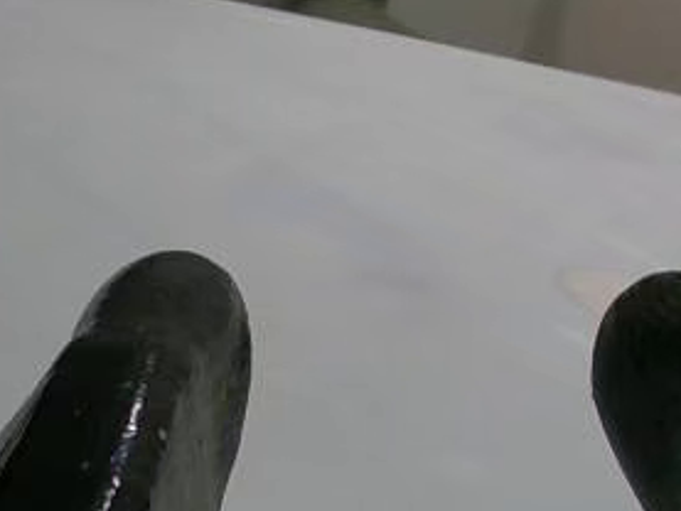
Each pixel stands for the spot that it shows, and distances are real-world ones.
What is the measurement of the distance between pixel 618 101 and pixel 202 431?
28.93 inches

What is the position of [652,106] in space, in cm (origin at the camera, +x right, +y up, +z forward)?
(24.4, 11.6, 77.0)

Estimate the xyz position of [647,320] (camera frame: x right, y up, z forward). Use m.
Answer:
(0.030, -0.006, 0.096)

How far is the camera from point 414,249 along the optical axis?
0.42 metres

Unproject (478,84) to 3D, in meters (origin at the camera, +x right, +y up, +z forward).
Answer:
(0.105, 0.130, 0.753)

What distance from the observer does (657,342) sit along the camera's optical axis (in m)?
0.09

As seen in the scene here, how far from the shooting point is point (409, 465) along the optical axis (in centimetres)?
28.3

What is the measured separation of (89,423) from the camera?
0.220 ft

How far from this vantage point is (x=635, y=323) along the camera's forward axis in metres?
0.10

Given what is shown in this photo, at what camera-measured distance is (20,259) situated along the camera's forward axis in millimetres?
328

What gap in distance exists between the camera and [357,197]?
452mm

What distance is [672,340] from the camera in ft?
0.30

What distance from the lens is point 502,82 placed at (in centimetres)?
76.4
